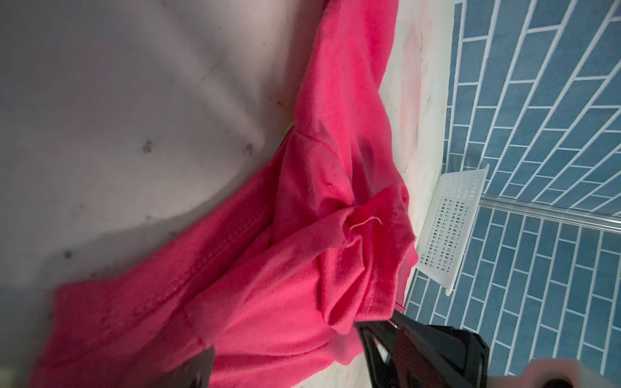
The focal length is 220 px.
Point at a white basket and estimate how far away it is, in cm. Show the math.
Location: (447, 228)
Edges: (431, 279), (464, 171)
Size in the image = √((464 - 431)² + (279 - 171)²) = 113 px
Real size ≈ 30.4 cm
Depth = focal length · real size / size in the image = 220 · 30.4 / 113 = 59.2 cm
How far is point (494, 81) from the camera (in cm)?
42.1
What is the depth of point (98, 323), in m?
0.064
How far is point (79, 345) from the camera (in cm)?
6.1
